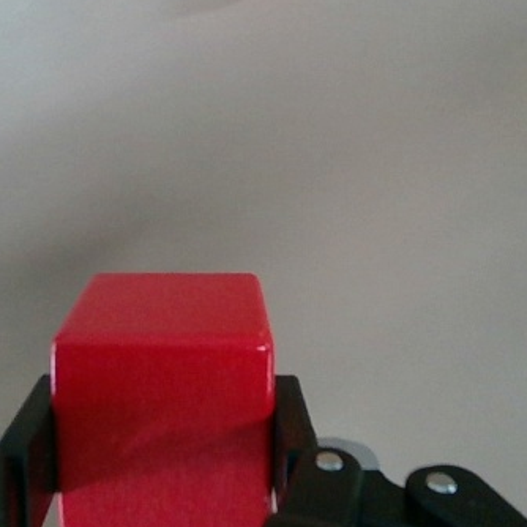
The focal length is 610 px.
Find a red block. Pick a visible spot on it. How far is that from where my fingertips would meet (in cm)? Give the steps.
Where the fingertips would meet: pixel (166, 406), depth ≈ 16.4 cm
Red block: pixel (163, 357), depth ≈ 13.3 cm
Forward = object depth − fingertip depth = 13.3 − 16.4 = -3.1 cm
Right of the fingertips ≈ 0.1 cm
Down from the fingertips ≈ -2.3 cm
Straight-line distance = √(forward² + right² + down²) = √((-3.1)² + 0.1² + (-2.3)²) = 3.9 cm
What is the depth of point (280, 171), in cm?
46.4
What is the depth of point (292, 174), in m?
0.47
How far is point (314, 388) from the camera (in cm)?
50.8
